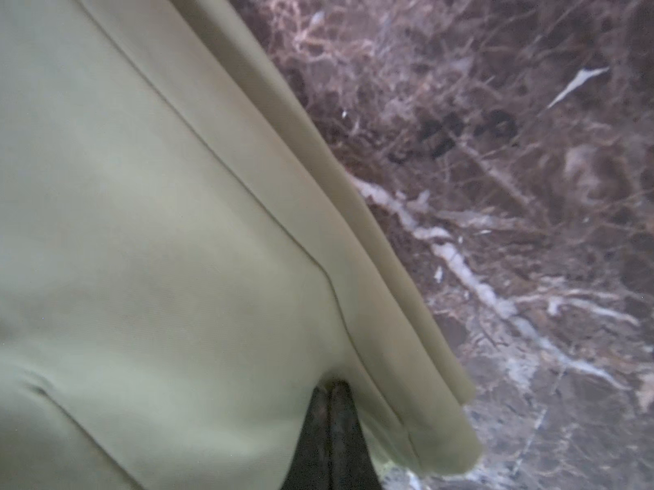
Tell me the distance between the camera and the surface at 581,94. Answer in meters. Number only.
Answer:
0.082
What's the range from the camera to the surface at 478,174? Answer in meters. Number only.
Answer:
0.087
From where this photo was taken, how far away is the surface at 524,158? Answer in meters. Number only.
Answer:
0.086
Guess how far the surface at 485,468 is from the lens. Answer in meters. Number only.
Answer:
0.112
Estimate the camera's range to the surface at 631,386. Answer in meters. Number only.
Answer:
0.103
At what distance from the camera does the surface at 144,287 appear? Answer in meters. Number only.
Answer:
0.084
